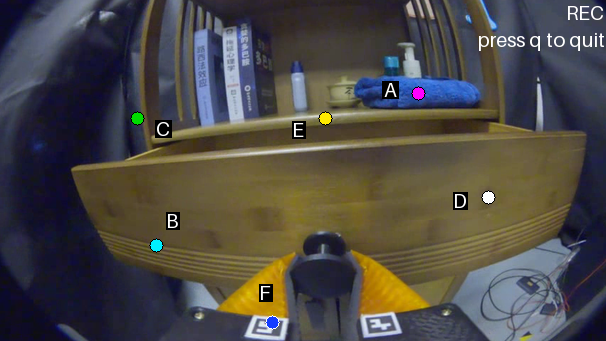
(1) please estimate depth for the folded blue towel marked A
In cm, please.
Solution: 27.5 cm.
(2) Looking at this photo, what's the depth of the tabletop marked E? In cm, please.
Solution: 27.4 cm.
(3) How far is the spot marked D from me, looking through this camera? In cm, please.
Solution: 12.4 cm.
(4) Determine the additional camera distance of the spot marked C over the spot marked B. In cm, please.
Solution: 40.3 cm.
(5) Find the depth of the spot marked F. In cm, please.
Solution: 6.5 cm.
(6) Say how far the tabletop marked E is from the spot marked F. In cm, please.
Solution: 25.1 cm.
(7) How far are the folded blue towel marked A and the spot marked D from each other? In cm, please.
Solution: 21.0 cm.
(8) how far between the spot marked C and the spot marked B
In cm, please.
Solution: 61.1 cm.
